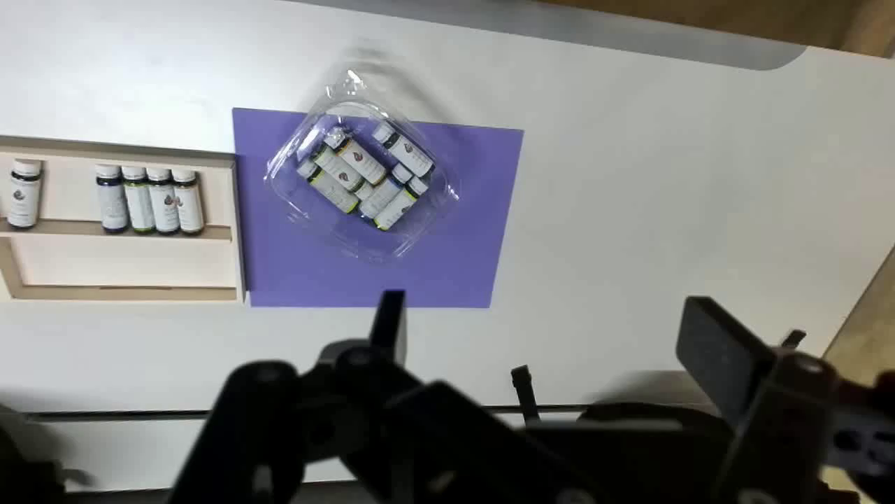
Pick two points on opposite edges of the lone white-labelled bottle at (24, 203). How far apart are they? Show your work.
True size: about 7.7 cm
Edges: (23, 228), (27, 159)
Size in the image = sqrt((27 - 23)^2 + (228 - 159)^2) = 69 px
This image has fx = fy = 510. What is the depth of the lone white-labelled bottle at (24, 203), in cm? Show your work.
Distance from the camera = focal length * true size / size in the image = 510 * 7.7 / 69 = 56.9 cm
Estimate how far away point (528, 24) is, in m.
0.56
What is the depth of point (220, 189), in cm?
59.3
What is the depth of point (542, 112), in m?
0.61
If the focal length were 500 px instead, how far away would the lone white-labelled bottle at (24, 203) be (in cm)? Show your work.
Distance from the camera = focal length * true size / size in the image = 500 * 7.7 / 69 = 55.8 cm
